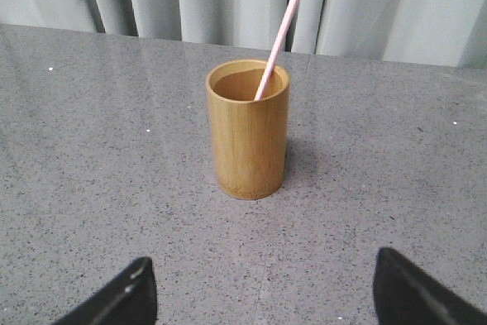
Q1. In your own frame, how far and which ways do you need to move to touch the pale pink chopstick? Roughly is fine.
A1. right 0.02 meters, then up 0.08 meters, then forward 0.33 meters

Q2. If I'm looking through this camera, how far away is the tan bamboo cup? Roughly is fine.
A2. 0.38 meters

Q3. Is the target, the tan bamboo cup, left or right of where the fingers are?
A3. left

